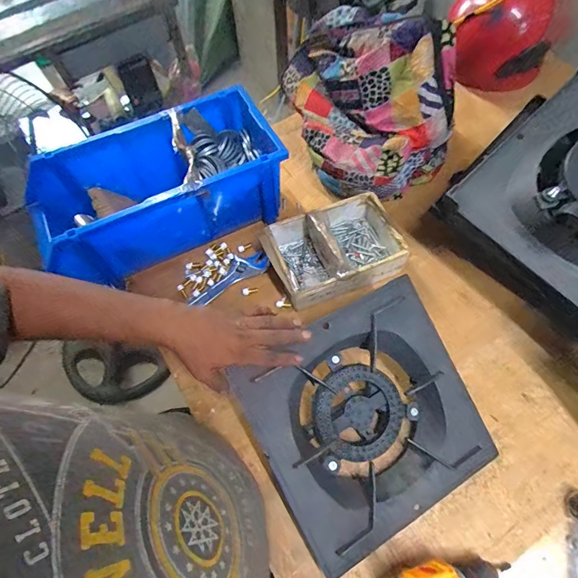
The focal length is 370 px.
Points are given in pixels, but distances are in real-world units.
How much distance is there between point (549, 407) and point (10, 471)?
2.253 feet

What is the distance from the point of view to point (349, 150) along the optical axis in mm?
709

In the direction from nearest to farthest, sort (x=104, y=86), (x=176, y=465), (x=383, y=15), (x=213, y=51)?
1. (x=176, y=465)
2. (x=383, y=15)
3. (x=104, y=86)
4. (x=213, y=51)

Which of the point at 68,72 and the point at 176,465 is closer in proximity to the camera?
the point at 176,465

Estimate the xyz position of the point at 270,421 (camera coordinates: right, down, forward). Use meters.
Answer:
(-0.023, 0.167, 0.461)

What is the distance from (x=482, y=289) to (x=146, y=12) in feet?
4.809

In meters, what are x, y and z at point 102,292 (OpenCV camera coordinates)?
(-0.216, 0.004, 0.425)

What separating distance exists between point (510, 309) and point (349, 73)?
0.511 m

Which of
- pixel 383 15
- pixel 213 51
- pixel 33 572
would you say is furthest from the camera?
pixel 213 51

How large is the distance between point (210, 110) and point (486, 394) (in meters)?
0.692

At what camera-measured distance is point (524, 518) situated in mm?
518

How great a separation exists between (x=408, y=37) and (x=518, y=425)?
0.634 metres

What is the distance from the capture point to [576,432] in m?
0.560

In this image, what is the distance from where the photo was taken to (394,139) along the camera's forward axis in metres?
0.646

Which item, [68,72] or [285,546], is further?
[68,72]

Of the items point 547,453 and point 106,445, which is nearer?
point 106,445

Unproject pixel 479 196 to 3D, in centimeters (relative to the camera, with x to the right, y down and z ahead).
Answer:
(28.5, -13.8, 54.9)

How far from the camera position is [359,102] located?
0.662 metres

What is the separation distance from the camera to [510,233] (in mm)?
525

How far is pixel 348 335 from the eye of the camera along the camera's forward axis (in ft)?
1.678

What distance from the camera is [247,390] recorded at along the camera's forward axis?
46.8cm

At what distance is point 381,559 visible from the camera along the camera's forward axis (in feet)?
1.633

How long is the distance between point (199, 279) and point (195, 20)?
6.359ft
